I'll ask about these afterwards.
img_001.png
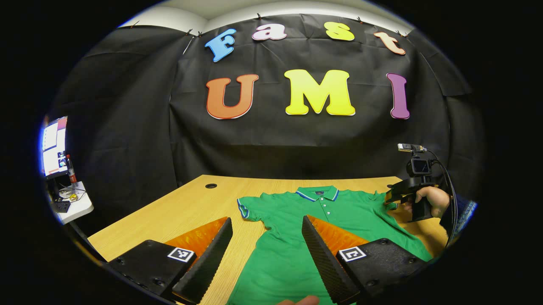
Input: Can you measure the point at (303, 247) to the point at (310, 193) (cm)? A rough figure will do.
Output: 27 cm
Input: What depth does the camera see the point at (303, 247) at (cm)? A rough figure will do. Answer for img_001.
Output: 22 cm
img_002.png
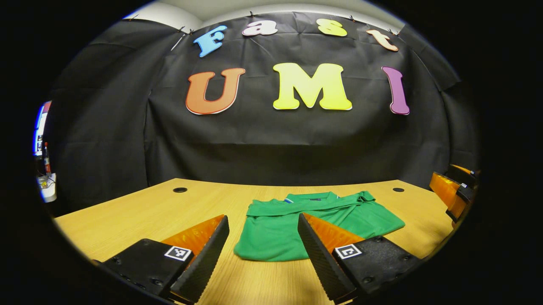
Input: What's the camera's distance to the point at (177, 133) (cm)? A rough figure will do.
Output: 55 cm
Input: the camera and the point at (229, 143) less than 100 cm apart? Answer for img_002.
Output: yep
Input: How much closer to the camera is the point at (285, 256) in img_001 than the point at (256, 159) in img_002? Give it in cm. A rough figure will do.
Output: 34 cm
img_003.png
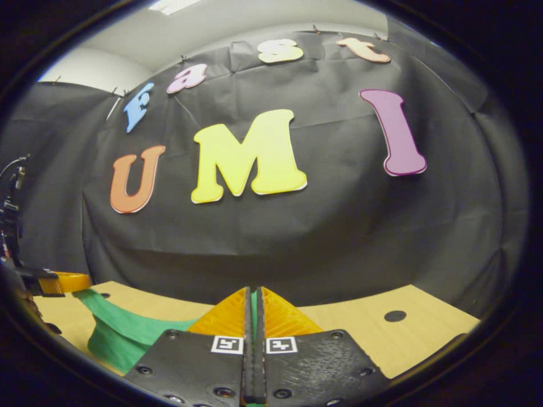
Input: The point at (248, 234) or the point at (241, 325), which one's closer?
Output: the point at (241, 325)
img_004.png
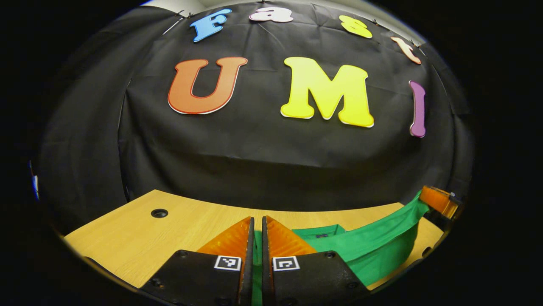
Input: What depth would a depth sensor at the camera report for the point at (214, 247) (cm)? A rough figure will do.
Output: 7 cm
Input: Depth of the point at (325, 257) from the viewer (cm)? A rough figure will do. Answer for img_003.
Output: 42 cm
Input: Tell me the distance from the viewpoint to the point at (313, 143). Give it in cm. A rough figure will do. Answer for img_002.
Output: 52 cm
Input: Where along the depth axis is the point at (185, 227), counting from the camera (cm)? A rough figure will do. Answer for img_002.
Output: 21 cm
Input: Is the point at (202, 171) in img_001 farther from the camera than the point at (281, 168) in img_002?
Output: yep
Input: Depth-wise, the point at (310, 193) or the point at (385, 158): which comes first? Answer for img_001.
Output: the point at (310, 193)
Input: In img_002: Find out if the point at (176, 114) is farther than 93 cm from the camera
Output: nope
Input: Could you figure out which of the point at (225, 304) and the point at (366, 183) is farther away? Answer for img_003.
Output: the point at (366, 183)
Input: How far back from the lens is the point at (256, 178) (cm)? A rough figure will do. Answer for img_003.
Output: 46 cm
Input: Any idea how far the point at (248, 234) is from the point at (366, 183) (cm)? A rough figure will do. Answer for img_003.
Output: 32 cm
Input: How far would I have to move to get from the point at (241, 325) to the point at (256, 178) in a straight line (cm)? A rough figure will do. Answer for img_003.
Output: 41 cm
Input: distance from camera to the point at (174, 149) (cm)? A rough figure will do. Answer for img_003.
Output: 55 cm
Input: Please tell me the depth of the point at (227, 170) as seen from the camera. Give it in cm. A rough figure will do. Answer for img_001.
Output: 70 cm
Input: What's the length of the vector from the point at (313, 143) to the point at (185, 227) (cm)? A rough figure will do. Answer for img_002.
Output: 52 cm
